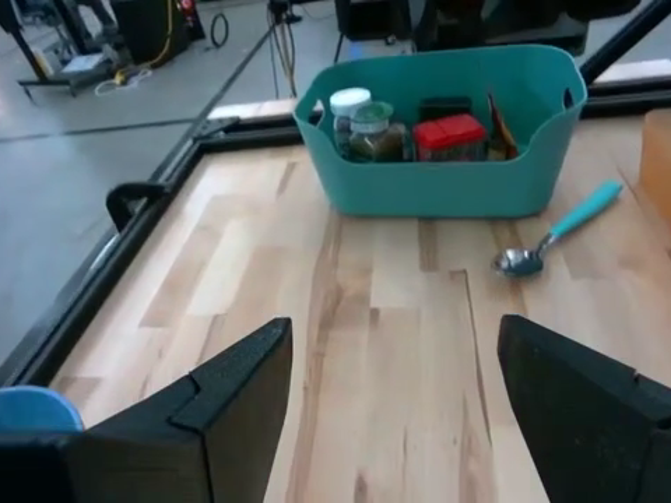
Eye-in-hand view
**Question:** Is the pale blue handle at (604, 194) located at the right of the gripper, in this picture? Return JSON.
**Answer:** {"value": true}

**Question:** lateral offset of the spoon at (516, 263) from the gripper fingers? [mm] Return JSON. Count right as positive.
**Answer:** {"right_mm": 130}

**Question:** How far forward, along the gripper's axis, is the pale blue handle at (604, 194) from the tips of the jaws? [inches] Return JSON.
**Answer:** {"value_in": 13.8}

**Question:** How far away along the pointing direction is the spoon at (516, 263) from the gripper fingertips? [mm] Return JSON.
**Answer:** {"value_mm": 273}

